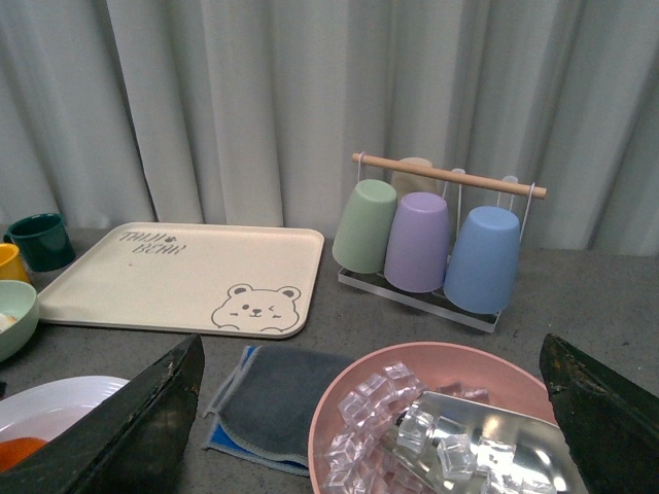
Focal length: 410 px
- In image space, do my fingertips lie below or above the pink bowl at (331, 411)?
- above
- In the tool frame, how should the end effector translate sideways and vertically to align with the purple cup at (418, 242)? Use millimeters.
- 93 mm right; 157 mm down
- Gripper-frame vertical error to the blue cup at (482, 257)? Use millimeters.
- 154 mm down
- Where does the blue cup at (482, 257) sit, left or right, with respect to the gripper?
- right
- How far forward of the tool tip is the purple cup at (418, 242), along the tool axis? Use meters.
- 0.339 m
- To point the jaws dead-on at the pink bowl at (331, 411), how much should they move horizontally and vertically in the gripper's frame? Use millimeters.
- 8 mm left; 197 mm down
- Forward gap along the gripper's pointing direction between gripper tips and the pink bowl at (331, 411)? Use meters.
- 0.138 m
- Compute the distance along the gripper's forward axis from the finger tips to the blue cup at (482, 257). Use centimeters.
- 30.0 cm
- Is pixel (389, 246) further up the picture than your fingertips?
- yes
